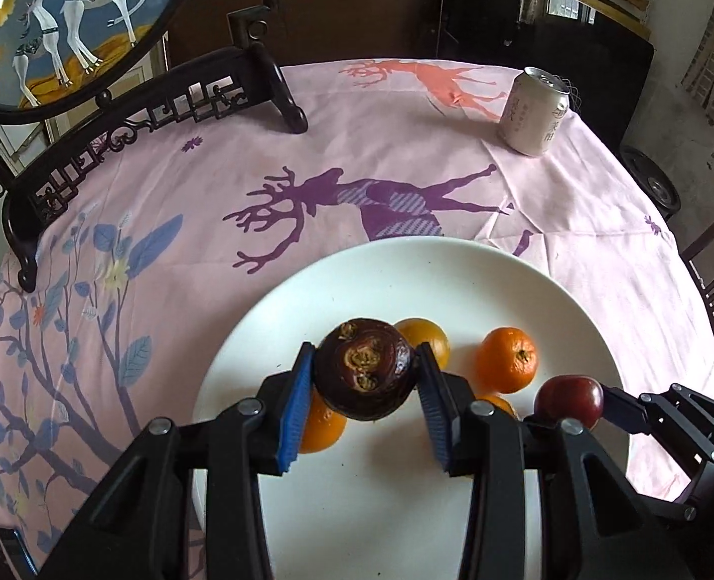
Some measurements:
### So how far away from us is the spot at pixel column 561, row 140 in this picture?
The camera is 29.6 centimeters from the spot at pixel column 561, row 140.

### 30 centimeters: is the white plate at pixel column 365, row 284 farther than that from the camera? Return a boolean.
false

### From the camera, how far is the spot at pixel column 605, row 390?
It's 12.8 centimeters away.

### Tell me how far into the scene the spot at pixel column 412, row 165 sits, measured from the camera.
The camera is 26.1 centimeters from the spot at pixel column 412, row 165.

